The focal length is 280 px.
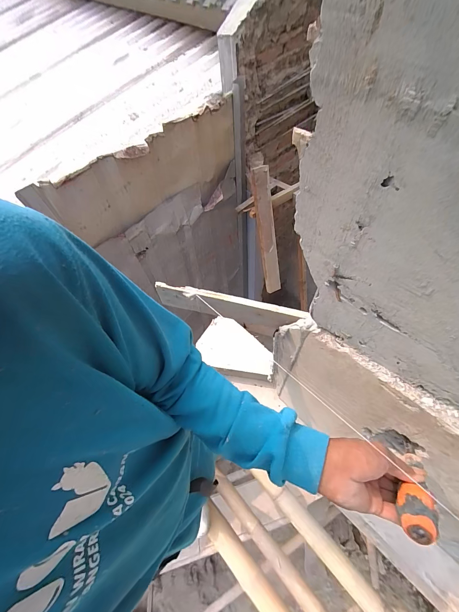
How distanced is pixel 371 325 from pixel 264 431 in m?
0.167

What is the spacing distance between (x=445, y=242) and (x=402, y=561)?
0.687 meters

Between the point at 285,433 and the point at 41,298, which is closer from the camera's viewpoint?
the point at 41,298

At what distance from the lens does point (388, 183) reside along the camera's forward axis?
0.184 metres

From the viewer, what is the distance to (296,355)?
45.9 cm

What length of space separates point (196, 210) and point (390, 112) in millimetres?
1549

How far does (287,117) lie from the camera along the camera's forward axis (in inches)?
65.22

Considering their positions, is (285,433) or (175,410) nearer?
(285,433)

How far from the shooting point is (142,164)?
117.9 cm

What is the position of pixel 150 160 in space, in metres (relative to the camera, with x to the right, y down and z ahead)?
(-0.343, -0.634, 1.198)

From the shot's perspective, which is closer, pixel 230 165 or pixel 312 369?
pixel 312 369

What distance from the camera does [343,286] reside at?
28.3 cm

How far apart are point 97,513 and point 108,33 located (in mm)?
2706

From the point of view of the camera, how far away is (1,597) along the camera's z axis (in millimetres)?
157

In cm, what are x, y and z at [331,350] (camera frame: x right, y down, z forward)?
(13.9, 6.1, 37.4)

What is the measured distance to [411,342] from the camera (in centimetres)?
27.4

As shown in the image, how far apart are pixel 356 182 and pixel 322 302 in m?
0.153

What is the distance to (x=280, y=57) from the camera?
1476 mm

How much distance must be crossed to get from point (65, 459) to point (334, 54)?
0.299m

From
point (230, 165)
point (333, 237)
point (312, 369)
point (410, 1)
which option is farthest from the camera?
point (230, 165)

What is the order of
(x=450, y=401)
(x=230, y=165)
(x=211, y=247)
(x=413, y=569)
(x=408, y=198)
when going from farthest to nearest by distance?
1. (x=211, y=247)
2. (x=230, y=165)
3. (x=413, y=569)
4. (x=450, y=401)
5. (x=408, y=198)

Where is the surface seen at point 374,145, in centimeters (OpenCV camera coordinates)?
(9.2, -10.2, 17.5)

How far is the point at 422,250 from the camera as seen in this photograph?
0.201 m
